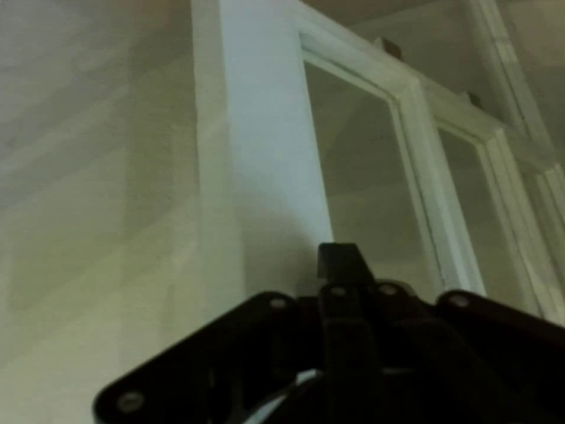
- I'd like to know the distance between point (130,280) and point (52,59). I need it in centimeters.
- 33.4 centimeters
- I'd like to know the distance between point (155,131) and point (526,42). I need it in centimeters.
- 50.5 centimeters
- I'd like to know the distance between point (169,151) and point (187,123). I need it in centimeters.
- 4.8 centimeters
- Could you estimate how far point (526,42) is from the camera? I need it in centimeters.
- 59.6 centimeters
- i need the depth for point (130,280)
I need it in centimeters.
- 48.8 centimeters
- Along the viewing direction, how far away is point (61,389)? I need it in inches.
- 17.2 inches
